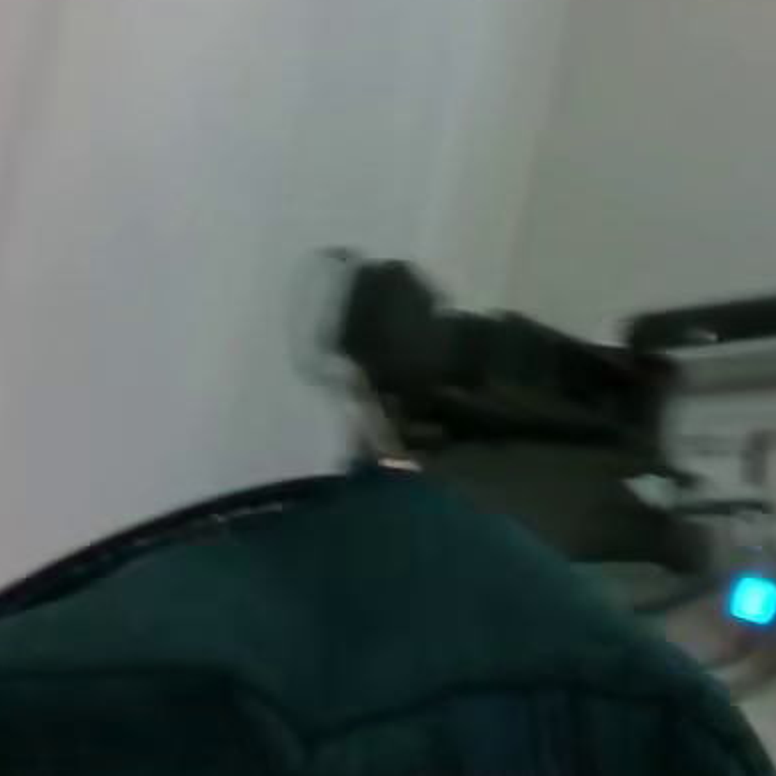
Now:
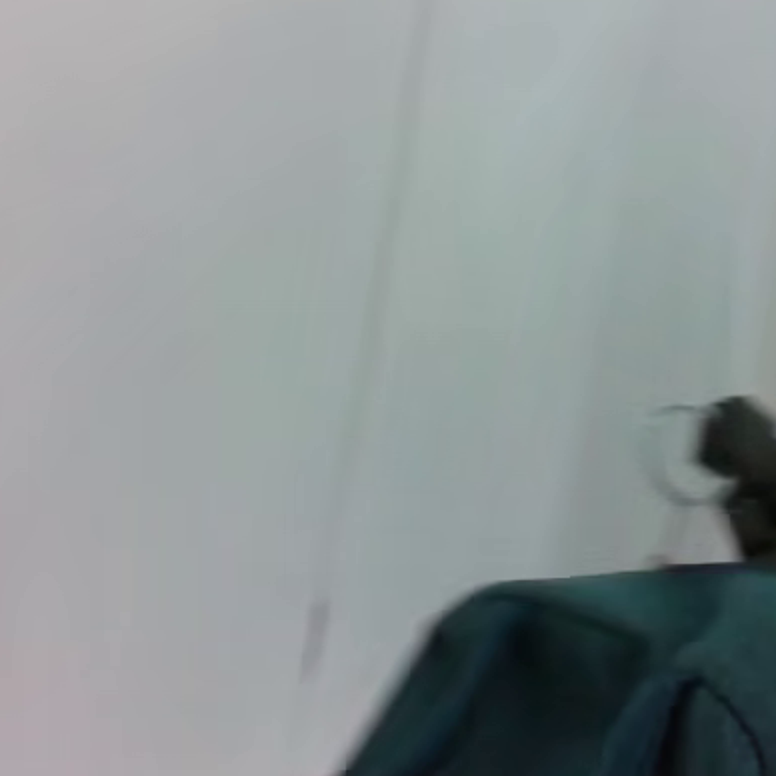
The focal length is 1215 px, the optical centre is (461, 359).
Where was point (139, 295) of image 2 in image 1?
out of view
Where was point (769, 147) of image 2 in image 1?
[467, 48]
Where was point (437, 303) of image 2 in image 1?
[95, 186]
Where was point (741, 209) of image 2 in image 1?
[437, 110]
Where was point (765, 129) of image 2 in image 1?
[464, 29]
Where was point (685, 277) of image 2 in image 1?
[378, 177]
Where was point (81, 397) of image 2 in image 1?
out of view
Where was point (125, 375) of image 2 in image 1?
out of view
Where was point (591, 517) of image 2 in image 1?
[271, 426]
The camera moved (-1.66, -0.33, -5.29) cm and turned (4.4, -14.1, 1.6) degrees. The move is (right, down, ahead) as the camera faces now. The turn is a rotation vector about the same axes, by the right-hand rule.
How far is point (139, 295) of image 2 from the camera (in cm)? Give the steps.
Match in image 1: out of view, so can't triangulate
Depth by eye: about 54.9 cm
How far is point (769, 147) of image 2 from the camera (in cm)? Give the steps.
Match in image 1: (467, 48)
Lens distortion: small
Without the rotation = (467, 48) rotated by (-4.4, 14.1, -1.6) degrees = (762, 134)
Shift in y = 134 - 147 = -13 px
Pixels from centre = 134 - 359 = -225 px
Depth = (focal length * move down - pixels from centre * move ahead) / shift = (1215 * (-0.33) - (-225) * (-5.29)) / (-13) = (-400.95 - 1190.25) / (-13) = -1591.2 / (-13) = 122.4 cm
